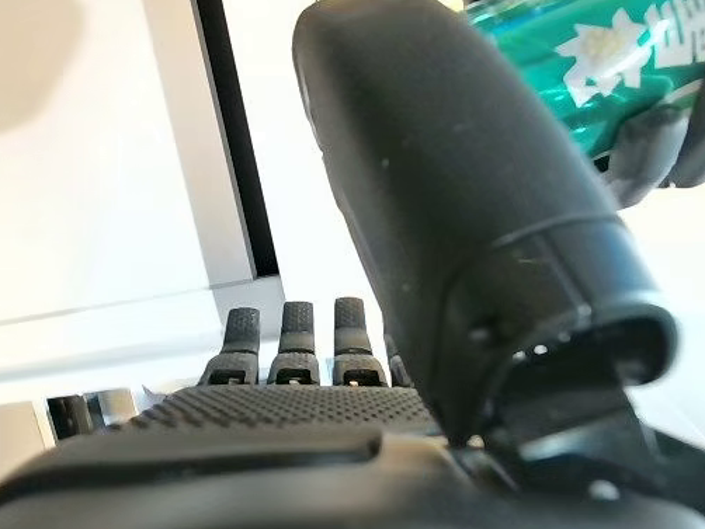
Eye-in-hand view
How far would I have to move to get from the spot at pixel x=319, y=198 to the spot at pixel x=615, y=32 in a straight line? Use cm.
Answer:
about 22.5 cm
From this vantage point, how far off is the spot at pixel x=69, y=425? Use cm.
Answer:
about 41.2 cm
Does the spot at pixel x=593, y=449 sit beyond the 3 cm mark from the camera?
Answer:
yes
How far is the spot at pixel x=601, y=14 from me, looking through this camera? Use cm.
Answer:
about 12.9 cm
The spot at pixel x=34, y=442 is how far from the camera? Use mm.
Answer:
about 406 mm
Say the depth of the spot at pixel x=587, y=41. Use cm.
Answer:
about 13.1 cm
